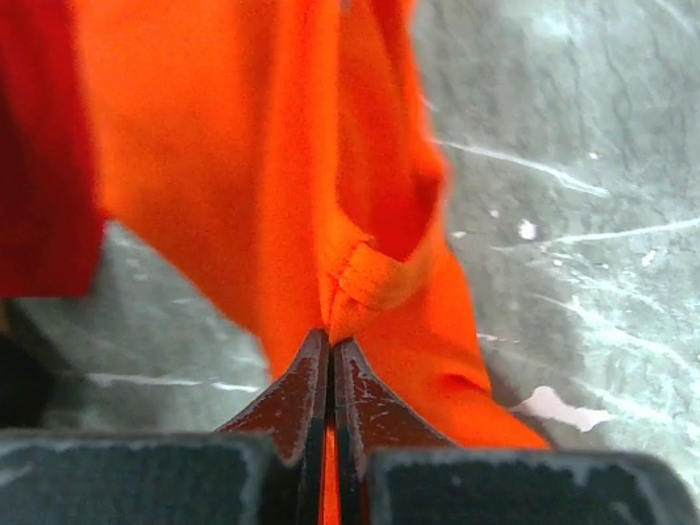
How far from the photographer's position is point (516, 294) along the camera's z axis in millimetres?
228

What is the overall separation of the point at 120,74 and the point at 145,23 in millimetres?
22

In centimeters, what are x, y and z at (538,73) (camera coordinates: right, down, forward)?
(7.4, -7.5, 20.6)

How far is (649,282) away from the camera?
0.676 feet

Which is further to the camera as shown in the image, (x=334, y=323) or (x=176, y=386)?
(x=176, y=386)

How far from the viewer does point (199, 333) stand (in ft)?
1.005

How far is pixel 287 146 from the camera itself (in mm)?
193

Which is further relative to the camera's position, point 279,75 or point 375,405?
point 279,75

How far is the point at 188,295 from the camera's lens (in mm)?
303

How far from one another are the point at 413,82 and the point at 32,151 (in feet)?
0.795

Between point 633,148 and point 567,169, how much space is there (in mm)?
24

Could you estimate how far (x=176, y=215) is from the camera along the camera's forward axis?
0.692 ft

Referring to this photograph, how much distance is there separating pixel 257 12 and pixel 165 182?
2.93 inches

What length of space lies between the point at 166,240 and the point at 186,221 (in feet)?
0.041

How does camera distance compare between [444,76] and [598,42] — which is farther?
[444,76]

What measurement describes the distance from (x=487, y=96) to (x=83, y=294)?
10.65 inches

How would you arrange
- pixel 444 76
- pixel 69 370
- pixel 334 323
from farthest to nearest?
1. pixel 69 370
2. pixel 444 76
3. pixel 334 323

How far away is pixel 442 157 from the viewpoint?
22.7 centimetres

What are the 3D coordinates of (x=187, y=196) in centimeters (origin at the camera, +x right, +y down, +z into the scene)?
(-6.6, -2.7, 20.8)

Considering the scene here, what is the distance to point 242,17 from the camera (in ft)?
0.643

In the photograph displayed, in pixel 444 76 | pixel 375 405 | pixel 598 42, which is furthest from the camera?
pixel 444 76

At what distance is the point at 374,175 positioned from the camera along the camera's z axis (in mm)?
197

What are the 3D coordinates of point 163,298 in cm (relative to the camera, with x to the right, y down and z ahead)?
(-11.4, 2.2, 31.2)
